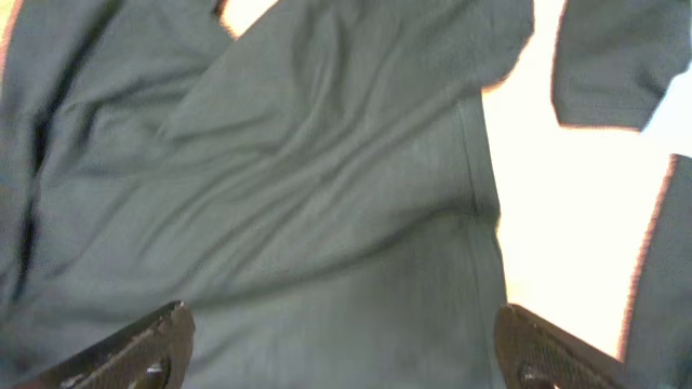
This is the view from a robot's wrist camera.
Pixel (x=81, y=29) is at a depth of 34.1 cm.
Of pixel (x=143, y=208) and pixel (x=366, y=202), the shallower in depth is pixel (x=366, y=202).
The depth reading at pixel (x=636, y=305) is 24.3 cm.
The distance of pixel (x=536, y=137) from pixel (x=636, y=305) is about 13.6 cm.
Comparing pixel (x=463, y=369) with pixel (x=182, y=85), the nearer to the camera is pixel (x=463, y=369).
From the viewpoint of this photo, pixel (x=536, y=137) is 25.6 cm away.
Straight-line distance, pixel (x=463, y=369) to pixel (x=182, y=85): 34.0 cm.
